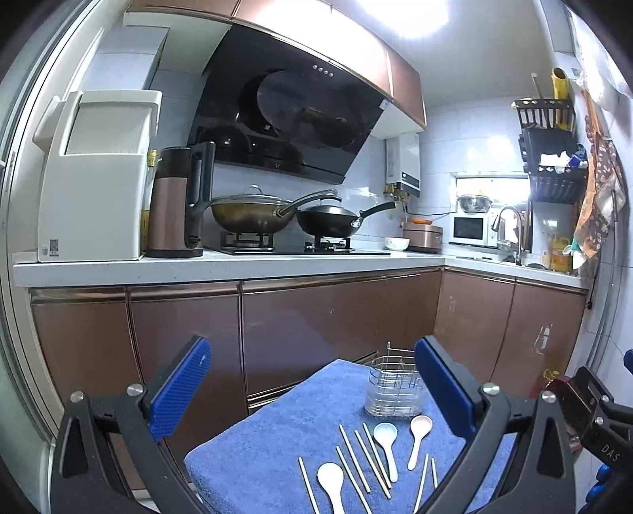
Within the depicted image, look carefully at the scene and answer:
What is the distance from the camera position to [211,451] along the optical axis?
32.6cm

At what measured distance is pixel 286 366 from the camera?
642 mm

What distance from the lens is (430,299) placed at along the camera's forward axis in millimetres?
1187

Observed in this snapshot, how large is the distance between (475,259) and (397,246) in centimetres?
55.6

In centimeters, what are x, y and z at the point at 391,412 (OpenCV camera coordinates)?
(17.7, 33.2, 45.9)

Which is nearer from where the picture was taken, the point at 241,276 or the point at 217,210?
the point at 241,276

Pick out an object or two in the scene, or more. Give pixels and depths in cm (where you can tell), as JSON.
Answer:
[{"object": "holder", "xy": [394, 390], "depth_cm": 45.9}, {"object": "kettle", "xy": [178, 206], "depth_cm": 45.6}, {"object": "white spoon", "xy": [331, 480]}]

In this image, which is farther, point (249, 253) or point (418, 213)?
point (418, 213)

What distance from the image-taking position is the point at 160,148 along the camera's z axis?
30.47 inches

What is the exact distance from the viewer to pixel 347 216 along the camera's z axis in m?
0.985

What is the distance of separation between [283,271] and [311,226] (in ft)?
1.597

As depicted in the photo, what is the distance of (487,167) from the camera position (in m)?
1.404

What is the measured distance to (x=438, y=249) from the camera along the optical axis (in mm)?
1631

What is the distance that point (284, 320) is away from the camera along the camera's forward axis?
0.618 m

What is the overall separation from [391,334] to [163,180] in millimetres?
982

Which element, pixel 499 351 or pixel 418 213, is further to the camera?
pixel 418 213

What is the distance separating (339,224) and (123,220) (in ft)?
2.670

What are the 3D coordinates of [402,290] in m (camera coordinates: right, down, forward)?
(0.379, 0.101, 0.977)
